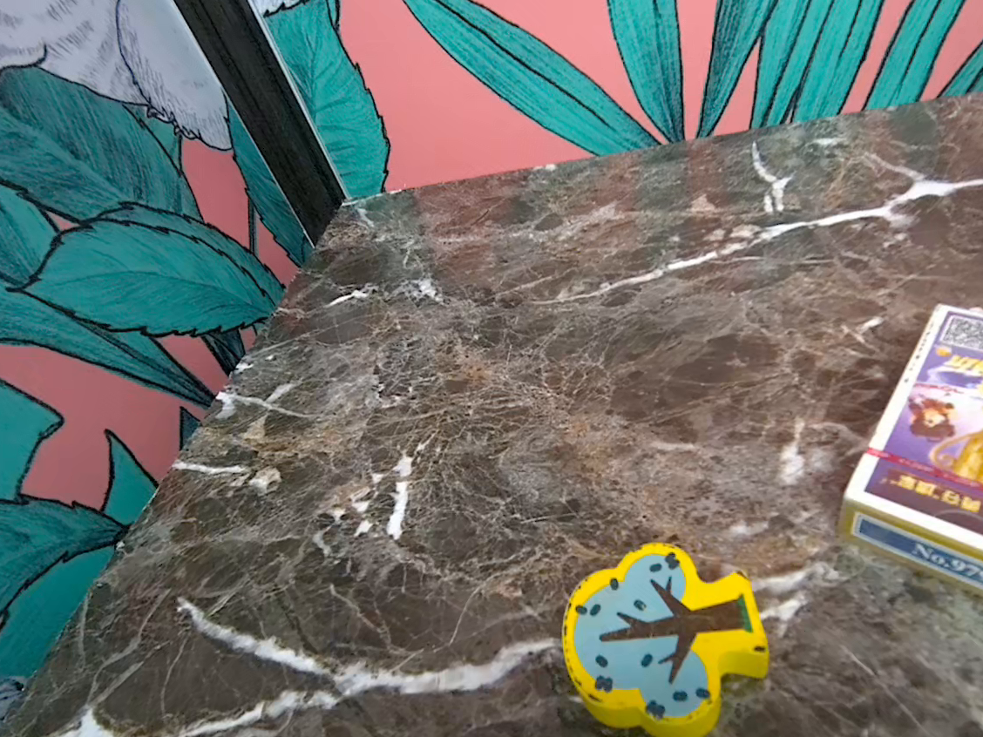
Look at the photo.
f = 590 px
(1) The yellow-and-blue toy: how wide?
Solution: 53 millimetres
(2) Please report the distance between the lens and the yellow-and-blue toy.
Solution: 161 millimetres
